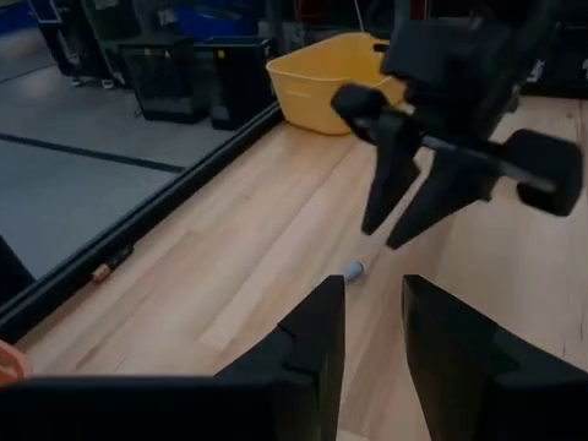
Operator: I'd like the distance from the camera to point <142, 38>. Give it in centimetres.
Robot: That's 278.7 cm.
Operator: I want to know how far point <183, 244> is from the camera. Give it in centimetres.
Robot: Close to 38.1 cm.
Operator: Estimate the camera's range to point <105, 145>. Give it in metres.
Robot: Roughly 2.693 m.
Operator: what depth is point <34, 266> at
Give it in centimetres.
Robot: Its depth is about 176.7 cm.
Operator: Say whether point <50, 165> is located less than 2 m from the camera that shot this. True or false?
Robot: False
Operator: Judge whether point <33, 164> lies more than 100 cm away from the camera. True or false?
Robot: True
